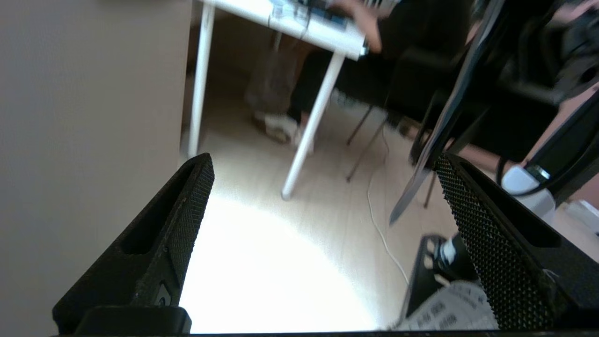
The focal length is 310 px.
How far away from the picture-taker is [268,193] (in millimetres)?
1378

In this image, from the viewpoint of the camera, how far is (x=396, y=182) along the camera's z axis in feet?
6.121

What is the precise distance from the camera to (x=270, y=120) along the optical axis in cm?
165.5

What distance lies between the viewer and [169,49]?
0.301 m

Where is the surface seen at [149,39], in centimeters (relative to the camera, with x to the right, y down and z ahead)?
(-14.1, -12.4, 27.3)

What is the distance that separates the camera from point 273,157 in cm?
158.3

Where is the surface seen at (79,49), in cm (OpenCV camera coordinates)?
(-17.0, -9.5, 22.5)

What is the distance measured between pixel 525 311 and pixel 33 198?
33.8 centimetres

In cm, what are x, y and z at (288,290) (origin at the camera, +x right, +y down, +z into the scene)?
(-5.1, 41.3, 106.5)

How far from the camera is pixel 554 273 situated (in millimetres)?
73

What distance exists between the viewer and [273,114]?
1713 mm

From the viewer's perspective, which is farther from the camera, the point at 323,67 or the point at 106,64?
the point at 323,67

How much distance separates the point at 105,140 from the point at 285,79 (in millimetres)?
1500

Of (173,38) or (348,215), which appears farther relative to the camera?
(348,215)

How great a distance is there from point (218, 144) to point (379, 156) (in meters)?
1.062

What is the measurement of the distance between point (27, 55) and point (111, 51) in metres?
0.059

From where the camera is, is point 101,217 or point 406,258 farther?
point 406,258

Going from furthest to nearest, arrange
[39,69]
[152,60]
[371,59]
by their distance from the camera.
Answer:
[371,59]
[152,60]
[39,69]

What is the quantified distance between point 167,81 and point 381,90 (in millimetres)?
1126

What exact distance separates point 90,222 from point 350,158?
161.9cm

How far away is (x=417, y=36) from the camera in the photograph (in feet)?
3.347

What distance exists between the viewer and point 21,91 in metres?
0.207

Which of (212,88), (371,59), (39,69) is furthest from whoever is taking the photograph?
(212,88)
